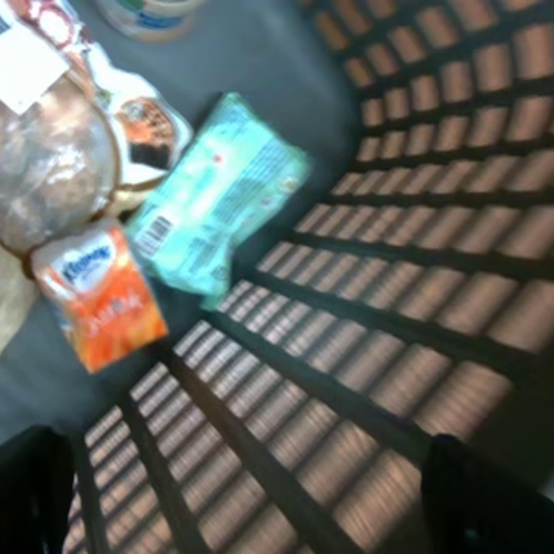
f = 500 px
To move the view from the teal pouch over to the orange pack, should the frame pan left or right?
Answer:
Left
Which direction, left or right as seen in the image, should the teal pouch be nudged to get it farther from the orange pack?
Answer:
Right
